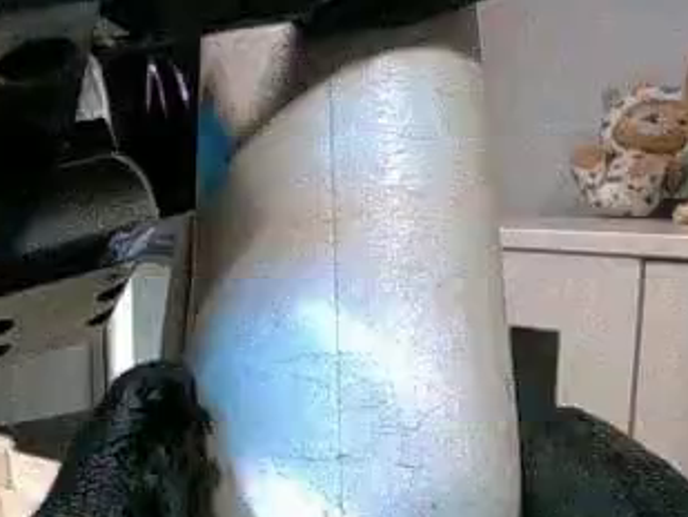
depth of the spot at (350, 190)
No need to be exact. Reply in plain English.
The camera is separated from the spot at (350, 190) by 118 millimeters.
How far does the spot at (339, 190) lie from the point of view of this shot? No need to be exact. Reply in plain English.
Looking through the camera, the spot at (339, 190) is about 118 millimeters away.
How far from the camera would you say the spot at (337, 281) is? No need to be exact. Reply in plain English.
The camera's distance to the spot at (337, 281) comes out to 112 millimeters.
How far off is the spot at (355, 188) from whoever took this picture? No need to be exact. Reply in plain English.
The depth of the spot at (355, 188) is 118 millimeters.
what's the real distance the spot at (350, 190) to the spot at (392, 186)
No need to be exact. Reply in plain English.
As the crow flies, the spot at (350, 190) to the spot at (392, 186) is 6 millimeters.
